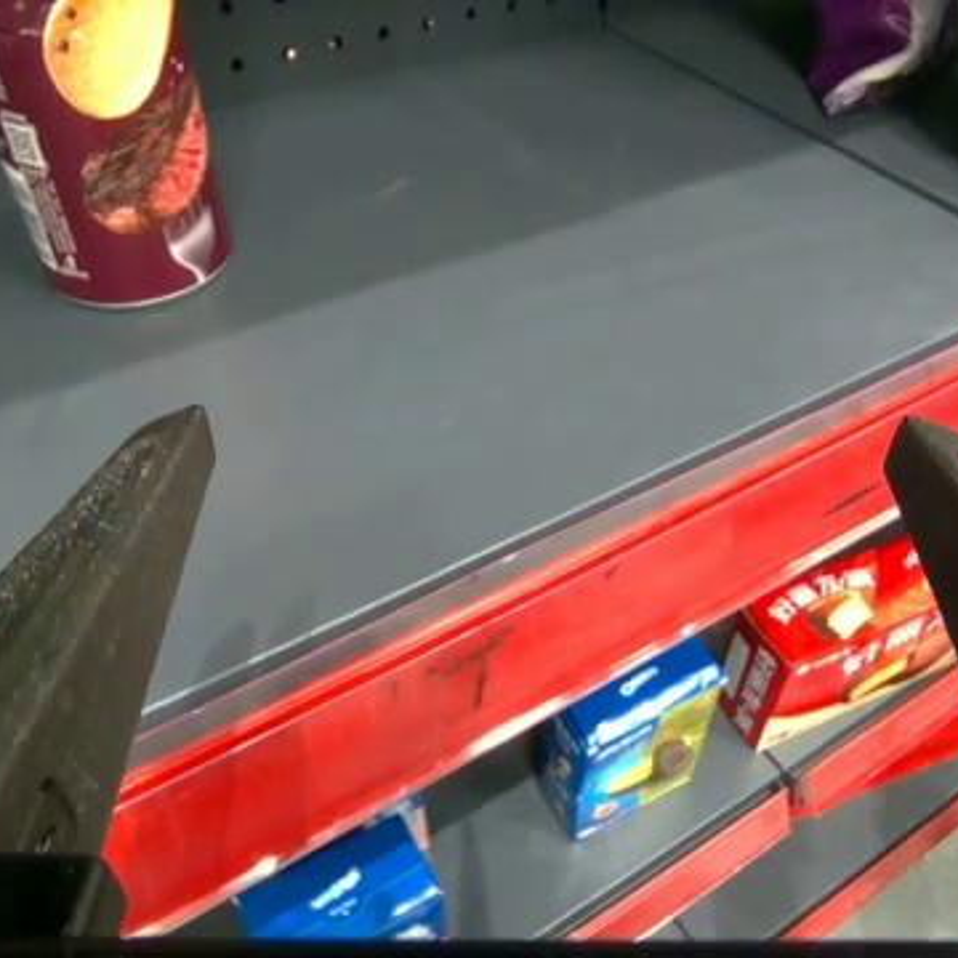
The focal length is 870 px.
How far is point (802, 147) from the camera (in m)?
0.383
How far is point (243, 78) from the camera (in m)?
0.371
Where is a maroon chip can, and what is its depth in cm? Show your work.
Position in the image: (83, 81)
Endpoints: (3, 164), (203, 109)
Apparent span = √((203 − 3)² + (164 − 109)²) = 207 px
Actual span ≈ 5.8 cm
Depth = focal length × actual span / apparent span = 870 × 5.8 / 207 = 24.4 cm
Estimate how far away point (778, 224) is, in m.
0.340
